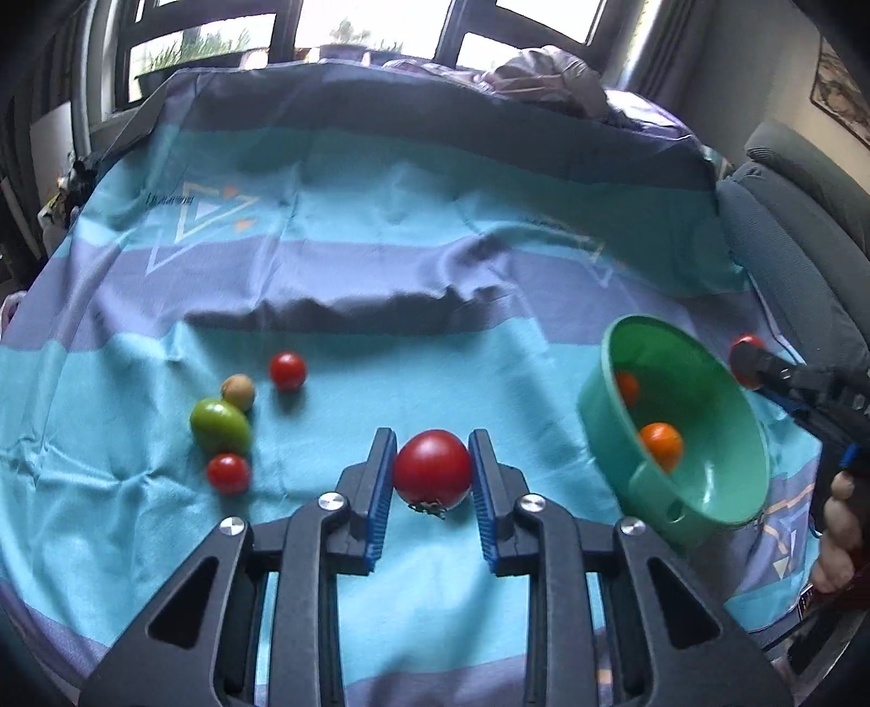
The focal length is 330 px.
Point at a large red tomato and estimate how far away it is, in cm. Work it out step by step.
Pixel: (433, 468)
Edge pixels: (402, 500), (464, 444)
Size in pixels = sqrt((464 - 402)^2 + (500 - 444)^2) = 84 px
Physical size ≈ 2.8 cm
Distance = focal length * physical size / size in pixels = 330 * 2.8 / 84 = 11.0 cm
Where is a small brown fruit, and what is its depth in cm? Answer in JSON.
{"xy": [238, 392], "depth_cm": 19.5}
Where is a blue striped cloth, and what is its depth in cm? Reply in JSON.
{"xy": [381, 272], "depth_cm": 33.1}
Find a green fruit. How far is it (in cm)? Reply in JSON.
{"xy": [219, 426], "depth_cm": 16.8}
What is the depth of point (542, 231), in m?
0.463
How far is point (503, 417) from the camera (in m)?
0.248
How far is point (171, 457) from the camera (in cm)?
14.8
